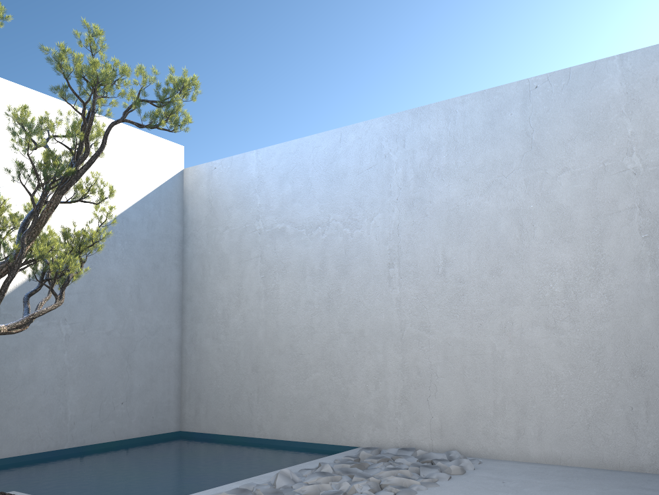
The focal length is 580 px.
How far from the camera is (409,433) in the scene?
4472mm

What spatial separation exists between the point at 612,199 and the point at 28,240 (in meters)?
3.57

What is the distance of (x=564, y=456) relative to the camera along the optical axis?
3.83m

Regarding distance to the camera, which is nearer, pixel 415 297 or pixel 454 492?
pixel 454 492

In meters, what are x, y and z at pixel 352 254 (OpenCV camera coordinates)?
(0.20, 0.06, 5.00)

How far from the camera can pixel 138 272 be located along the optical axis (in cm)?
569

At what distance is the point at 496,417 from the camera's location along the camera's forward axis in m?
4.12

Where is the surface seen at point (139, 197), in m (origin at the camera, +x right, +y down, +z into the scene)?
(-1.87, -0.49, 5.81)

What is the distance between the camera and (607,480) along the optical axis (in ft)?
11.1

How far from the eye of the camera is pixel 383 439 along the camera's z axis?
15.0 ft

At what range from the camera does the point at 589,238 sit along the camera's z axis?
13.0ft

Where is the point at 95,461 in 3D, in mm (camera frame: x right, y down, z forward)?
(-1835, 1674, 4474)

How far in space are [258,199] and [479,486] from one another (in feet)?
11.2

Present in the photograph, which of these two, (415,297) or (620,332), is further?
(415,297)

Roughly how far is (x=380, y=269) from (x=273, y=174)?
1.52m

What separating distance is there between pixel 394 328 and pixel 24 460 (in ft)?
10.2

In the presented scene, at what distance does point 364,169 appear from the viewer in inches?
199

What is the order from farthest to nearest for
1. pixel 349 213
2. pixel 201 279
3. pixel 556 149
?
pixel 201 279 → pixel 349 213 → pixel 556 149

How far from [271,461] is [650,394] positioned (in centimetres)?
268

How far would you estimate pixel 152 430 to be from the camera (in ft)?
18.3

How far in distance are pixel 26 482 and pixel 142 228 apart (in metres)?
2.68

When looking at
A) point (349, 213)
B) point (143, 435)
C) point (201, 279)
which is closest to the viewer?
point (349, 213)

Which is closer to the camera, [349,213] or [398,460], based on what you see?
[398,460]
